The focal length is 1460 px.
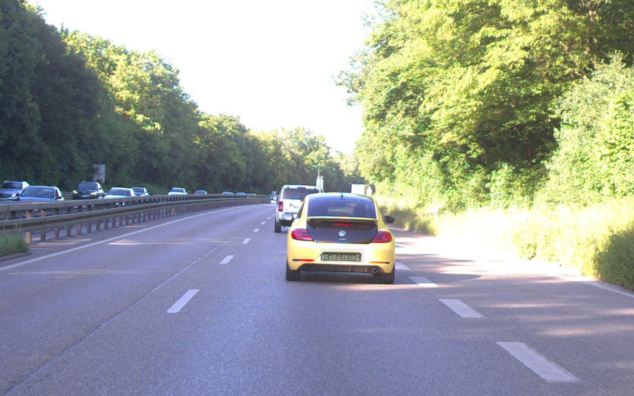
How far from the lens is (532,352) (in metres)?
13.9

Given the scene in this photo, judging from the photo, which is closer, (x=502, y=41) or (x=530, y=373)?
(x=530, y=373)

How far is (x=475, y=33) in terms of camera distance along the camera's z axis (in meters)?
54.8

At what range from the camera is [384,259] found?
22.4m

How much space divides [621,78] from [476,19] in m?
7.45

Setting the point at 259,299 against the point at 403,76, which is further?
the point at 403,76

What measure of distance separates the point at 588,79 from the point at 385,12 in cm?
2310

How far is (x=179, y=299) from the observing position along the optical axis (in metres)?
18.8

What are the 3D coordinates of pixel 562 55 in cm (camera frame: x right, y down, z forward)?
(883, -509, 5257)

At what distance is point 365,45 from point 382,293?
54888 mm

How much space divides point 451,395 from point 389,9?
6431 centimetres

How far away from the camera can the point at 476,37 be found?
54.6 m

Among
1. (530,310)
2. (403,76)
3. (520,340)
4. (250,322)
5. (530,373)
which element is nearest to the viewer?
(530,373)

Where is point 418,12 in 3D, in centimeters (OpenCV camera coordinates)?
(445, -803, 6370)

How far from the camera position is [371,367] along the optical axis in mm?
12389

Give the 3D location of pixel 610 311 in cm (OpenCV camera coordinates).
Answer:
(385, 147, 1914)

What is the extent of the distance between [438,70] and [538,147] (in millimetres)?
15925

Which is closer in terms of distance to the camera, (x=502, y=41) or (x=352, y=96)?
(x=502, y=41)

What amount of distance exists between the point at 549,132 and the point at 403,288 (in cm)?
4530

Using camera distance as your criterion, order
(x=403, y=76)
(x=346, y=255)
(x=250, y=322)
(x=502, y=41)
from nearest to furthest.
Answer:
(x=250, y=322) < (x=346, y=255) < (x=502, y=41) < (x=403, y=76)

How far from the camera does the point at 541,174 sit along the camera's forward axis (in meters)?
59.8

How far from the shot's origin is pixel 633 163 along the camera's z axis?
42.2m

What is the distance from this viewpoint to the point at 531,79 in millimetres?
53960
